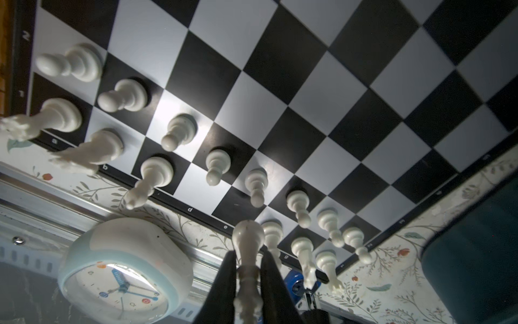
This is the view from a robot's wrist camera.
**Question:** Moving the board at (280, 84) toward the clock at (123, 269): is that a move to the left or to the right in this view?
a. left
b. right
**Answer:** a

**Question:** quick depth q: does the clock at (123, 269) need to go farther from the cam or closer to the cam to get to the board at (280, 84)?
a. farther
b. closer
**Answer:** b

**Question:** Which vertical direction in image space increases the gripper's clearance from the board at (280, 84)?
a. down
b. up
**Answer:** a

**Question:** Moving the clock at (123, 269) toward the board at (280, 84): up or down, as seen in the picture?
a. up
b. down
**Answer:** a

